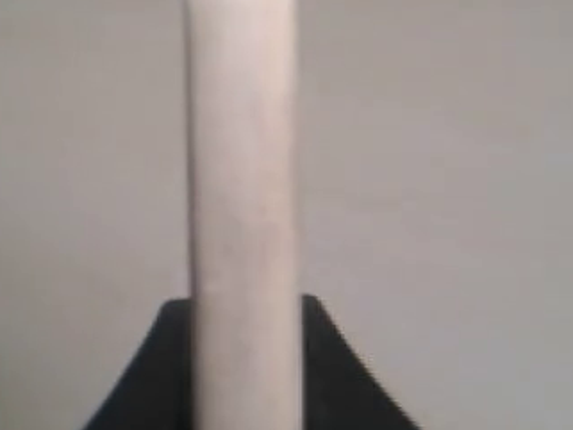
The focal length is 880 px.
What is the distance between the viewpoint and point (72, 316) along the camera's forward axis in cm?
39.7

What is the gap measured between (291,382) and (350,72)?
34.3 cm

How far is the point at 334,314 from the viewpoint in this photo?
1.142ft

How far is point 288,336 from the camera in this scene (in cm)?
8.3

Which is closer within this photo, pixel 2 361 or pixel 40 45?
pixel 2 361

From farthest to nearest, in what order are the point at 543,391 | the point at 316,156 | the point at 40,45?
the point at 40,45
the point at 316,156
the point at 543,391

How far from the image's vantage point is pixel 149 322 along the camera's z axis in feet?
1.246

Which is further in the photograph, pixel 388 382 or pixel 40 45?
pixel 40 45

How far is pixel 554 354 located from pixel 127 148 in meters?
0.233

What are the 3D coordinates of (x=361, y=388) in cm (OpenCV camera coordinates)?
(0.8, 1.8, 9.8)

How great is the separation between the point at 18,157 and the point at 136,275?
12.8cm

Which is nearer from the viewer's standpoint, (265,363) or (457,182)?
(265,363)

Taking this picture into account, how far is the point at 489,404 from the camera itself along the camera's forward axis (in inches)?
12.14

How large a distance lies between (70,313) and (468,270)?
0.178m

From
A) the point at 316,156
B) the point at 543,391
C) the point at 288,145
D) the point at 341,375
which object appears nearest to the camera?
the point at 288,145

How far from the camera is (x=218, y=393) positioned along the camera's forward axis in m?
0.082

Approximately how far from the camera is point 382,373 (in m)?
0.328

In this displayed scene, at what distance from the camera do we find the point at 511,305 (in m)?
0.324

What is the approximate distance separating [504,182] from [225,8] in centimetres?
29.1

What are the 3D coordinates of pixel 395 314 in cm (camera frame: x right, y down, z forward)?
(4.0, 3.7, 33.9)

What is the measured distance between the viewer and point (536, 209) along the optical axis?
0.340m

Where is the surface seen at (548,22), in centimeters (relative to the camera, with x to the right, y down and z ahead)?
(11.4, -8.4, 38.7)

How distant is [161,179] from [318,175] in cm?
8.3
